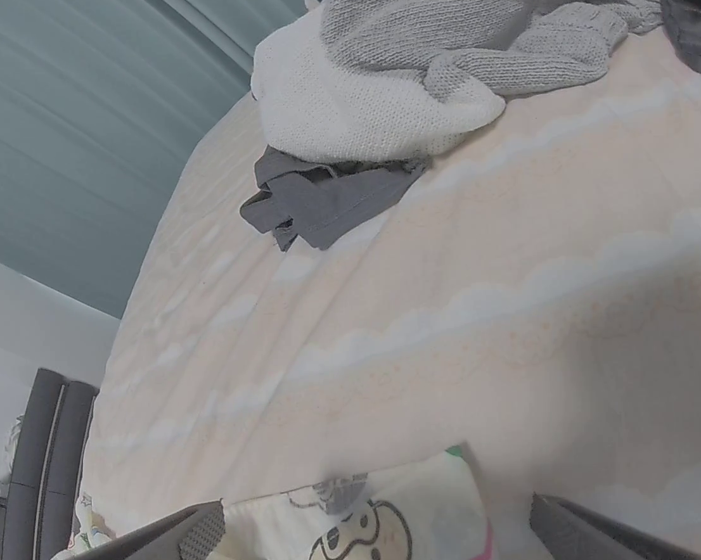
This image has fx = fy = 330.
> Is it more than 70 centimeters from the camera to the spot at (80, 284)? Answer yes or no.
Yes
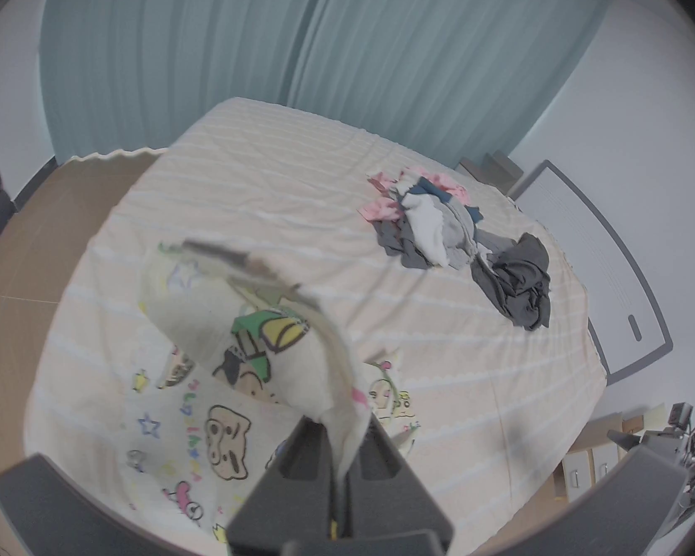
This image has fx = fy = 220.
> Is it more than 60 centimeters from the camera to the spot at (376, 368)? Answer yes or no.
No
